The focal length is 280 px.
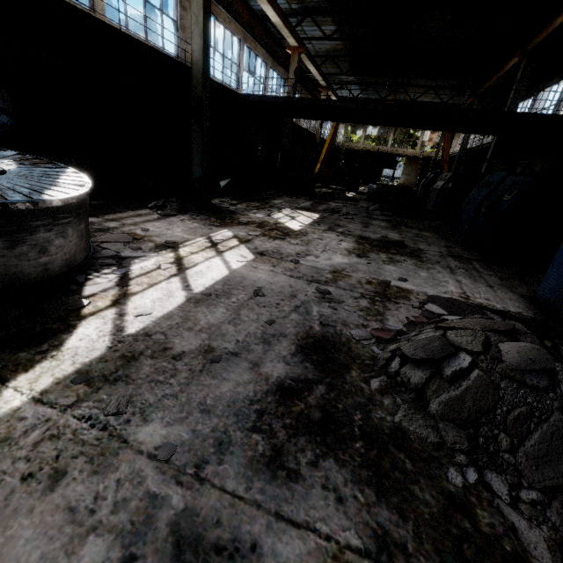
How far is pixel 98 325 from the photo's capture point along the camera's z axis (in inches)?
94.1

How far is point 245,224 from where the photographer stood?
6.47 meters

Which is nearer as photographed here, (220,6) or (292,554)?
(292,554)

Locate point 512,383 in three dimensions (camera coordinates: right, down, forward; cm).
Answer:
(153, 67, 187)

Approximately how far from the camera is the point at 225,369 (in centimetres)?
209

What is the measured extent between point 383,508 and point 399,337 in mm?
1673

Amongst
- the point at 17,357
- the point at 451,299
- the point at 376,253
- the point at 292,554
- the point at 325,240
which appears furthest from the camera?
the point at 325,240

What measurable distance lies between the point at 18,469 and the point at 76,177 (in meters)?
3.27

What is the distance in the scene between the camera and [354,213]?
9.77 metres

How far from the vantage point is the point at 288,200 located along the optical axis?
1133 centimetres

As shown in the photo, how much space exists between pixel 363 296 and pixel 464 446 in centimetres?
208

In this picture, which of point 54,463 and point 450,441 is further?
point 450,441

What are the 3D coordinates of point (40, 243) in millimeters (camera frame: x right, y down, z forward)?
(-2314, -368, 2707)

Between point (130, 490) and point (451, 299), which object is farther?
point (451, 299)

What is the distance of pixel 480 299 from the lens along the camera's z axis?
3.98m

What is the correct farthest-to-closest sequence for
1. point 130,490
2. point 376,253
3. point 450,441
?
point 376,253, point 450,441, point 130,490

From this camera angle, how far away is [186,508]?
126cm

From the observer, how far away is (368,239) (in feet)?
21.5

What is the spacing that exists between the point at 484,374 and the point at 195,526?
1961mm

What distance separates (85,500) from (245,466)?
71 centimetres

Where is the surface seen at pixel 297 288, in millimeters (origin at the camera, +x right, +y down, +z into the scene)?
(206, 95, 3564)

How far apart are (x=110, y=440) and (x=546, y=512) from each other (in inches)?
89.8

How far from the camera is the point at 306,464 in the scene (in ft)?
4.94
